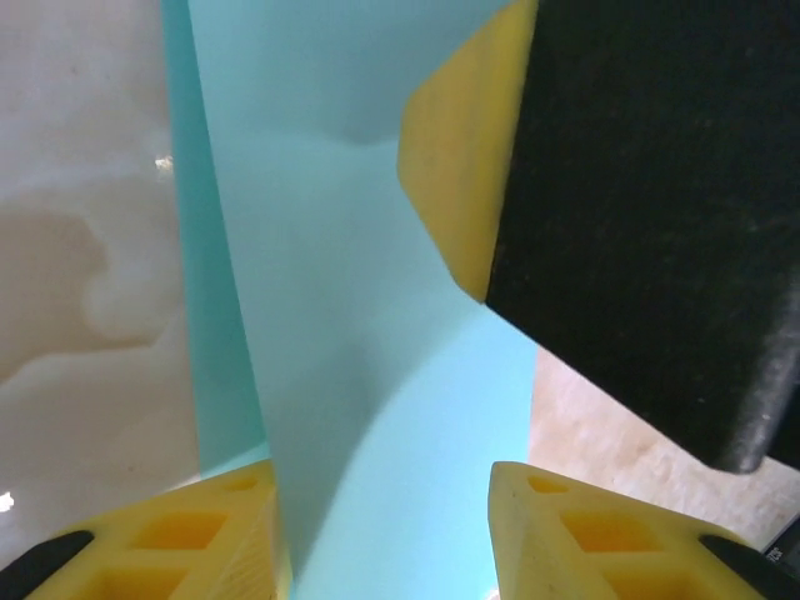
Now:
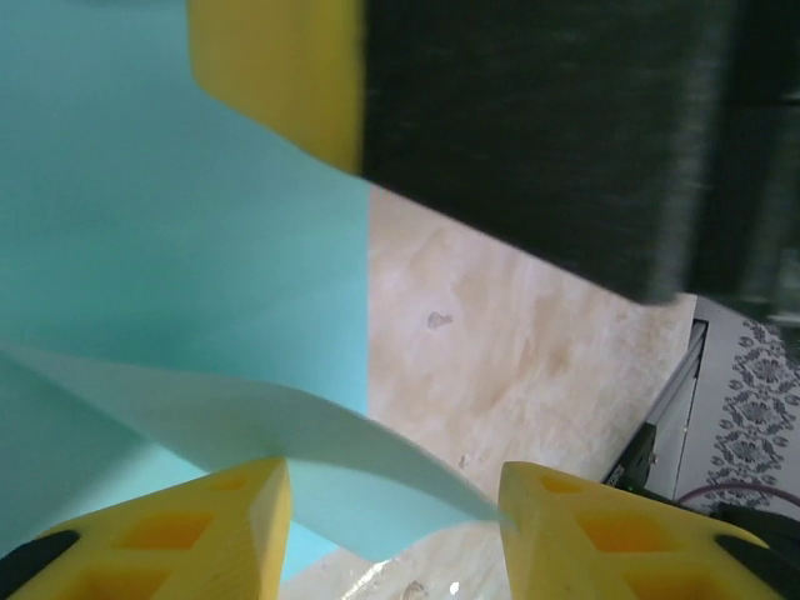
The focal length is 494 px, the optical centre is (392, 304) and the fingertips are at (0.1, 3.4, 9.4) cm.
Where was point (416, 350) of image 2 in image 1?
[568, 400]
